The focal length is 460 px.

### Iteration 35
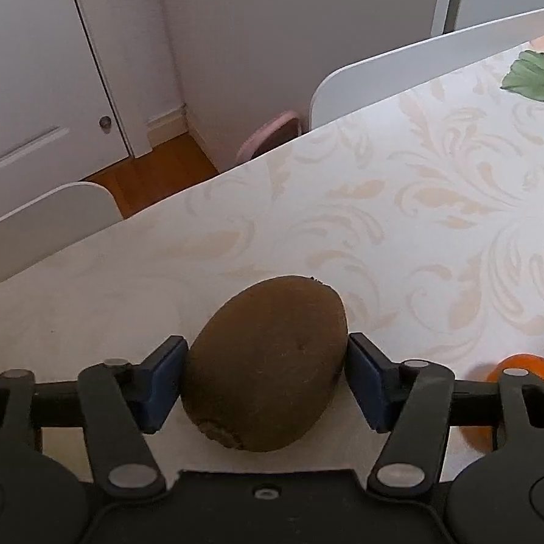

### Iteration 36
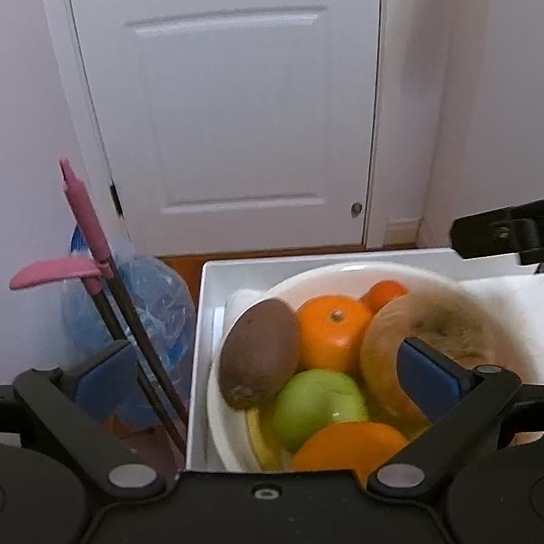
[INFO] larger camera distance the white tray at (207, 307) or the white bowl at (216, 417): the white tray
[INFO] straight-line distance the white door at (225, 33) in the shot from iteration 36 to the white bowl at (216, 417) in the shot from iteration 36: 100 cm
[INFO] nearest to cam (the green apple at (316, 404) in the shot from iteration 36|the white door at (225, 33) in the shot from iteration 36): the green apple
